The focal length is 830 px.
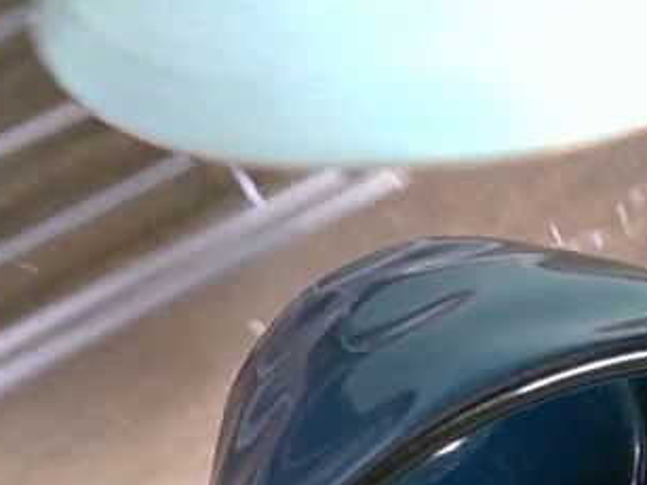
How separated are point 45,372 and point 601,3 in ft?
0.615

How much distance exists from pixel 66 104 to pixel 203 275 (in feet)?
0.235

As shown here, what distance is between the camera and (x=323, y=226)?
288 mm

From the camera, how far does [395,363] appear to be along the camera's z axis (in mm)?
88

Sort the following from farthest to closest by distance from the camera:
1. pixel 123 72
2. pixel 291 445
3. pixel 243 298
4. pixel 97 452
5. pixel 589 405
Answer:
pixel 243 298
pixel 97 452
pixel 123 72
pixel 589 405
pixel 291 445

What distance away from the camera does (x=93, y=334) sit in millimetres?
259

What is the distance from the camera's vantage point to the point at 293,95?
0.497 feet

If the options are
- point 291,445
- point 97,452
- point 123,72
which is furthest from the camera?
point 97,452

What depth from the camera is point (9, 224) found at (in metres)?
0.256

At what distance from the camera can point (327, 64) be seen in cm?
15.1

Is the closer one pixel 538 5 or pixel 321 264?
pixel 538 5

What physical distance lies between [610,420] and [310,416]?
0.263 ft

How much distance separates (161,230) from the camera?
271mm

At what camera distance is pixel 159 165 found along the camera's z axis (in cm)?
27.3

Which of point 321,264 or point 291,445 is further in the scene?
point 321,264

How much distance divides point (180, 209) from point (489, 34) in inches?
5.82

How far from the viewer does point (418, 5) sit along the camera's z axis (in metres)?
0.151

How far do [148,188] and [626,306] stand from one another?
8.28 inches

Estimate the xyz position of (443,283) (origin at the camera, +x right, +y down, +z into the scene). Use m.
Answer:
(0.015, 0.006, 0.110)

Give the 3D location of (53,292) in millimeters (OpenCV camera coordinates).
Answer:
(-87, 16, 257)

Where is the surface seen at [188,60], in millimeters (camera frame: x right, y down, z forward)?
(-26, -35, 161)

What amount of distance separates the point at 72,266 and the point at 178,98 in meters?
0.118
